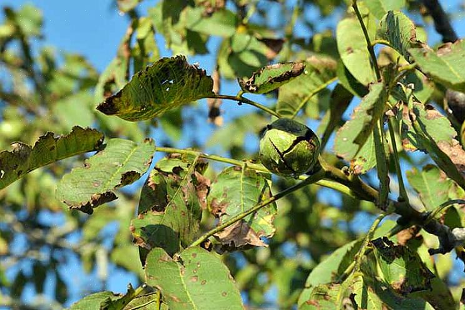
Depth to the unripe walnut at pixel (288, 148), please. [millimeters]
Maybe 738 millimeters.

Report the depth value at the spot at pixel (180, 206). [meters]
I'd estimate 0.779 meters.

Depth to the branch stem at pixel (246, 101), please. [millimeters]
The depth is 781 millimeters.

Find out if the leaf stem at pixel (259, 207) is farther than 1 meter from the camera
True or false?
false

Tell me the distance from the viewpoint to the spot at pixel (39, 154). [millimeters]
759 millimeters.

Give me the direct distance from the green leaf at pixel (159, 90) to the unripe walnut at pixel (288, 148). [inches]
Somewhere around 4.0 inches.

